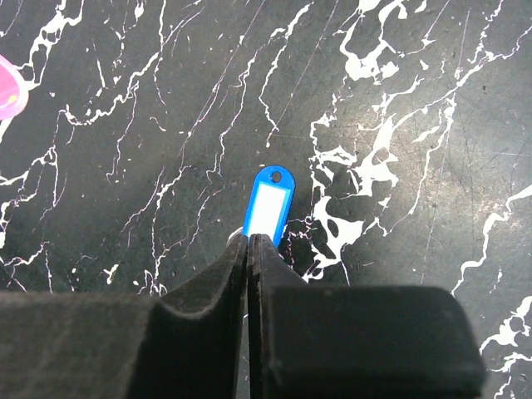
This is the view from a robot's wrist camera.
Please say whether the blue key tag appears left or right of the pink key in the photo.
right
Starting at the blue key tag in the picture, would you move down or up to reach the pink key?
up
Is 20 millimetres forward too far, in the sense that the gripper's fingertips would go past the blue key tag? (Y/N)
N
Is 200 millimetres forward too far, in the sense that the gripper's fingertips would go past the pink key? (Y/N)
Y
